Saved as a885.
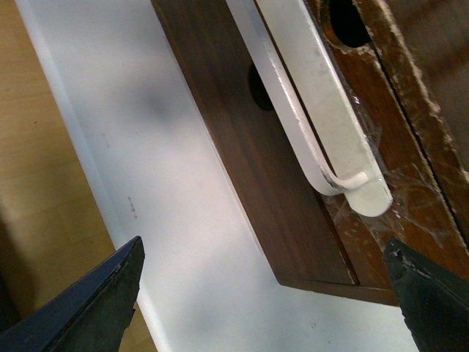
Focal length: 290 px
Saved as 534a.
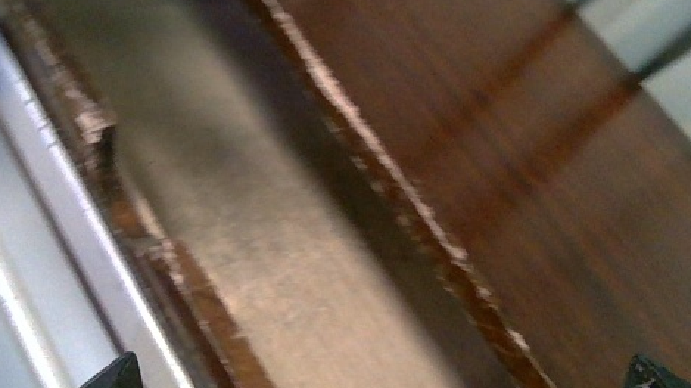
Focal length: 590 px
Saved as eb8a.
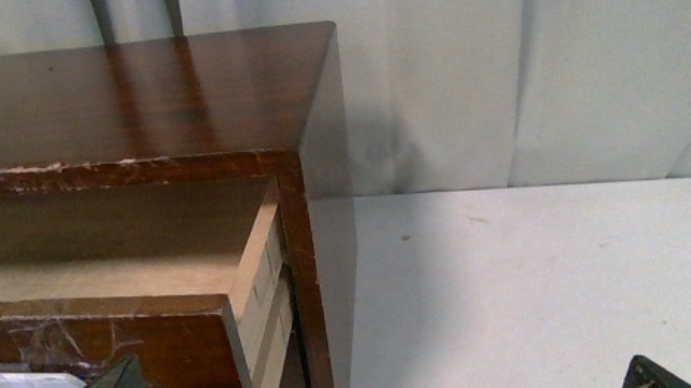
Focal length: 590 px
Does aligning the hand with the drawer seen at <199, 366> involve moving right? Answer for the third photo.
No

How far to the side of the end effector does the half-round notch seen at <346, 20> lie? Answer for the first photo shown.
About 5.4 cm to the right.

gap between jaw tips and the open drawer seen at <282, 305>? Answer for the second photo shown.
Approximately 16.0 cm.

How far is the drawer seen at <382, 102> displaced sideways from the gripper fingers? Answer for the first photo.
6.8 cm to the right or so.

